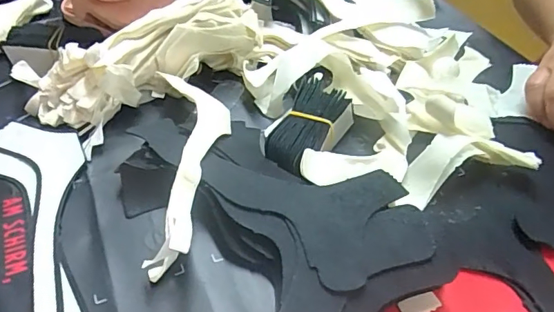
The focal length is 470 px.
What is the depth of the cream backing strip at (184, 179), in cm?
32.6
